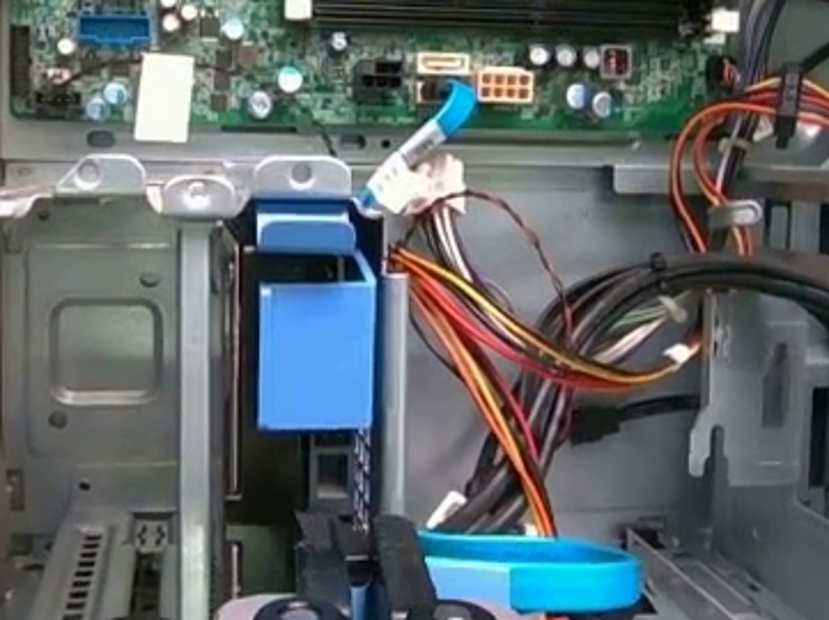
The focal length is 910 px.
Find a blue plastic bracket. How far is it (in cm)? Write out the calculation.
Location: (320, 327)
Edge pixels: (315, 203), (317, 430)
Size in pixels = sqrt((317 - 315)^2 + (430 - 203)^2) = 227 px
True size ≈ 4.1 cm
Distance = focal length * true size / size in pixels = 910 * 4.1 / 227 = 16.4 cm
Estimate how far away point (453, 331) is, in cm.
26.0
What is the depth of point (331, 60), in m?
0.300
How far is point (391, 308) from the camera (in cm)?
17.2
